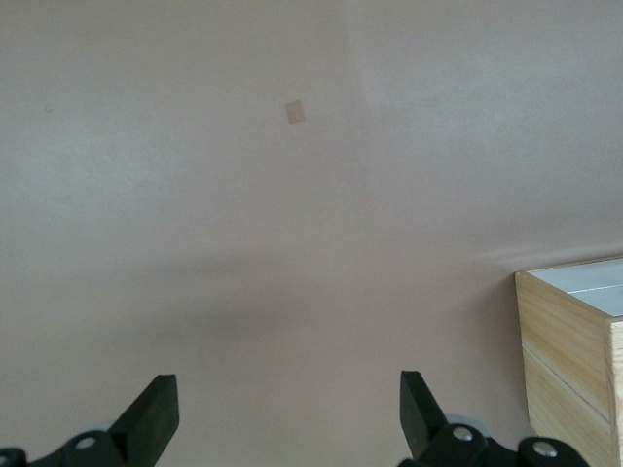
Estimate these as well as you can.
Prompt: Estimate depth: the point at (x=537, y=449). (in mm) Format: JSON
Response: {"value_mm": 94}

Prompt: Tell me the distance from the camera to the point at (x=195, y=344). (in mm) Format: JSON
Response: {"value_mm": 607}

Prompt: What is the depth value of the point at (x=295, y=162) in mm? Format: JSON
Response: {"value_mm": 551}

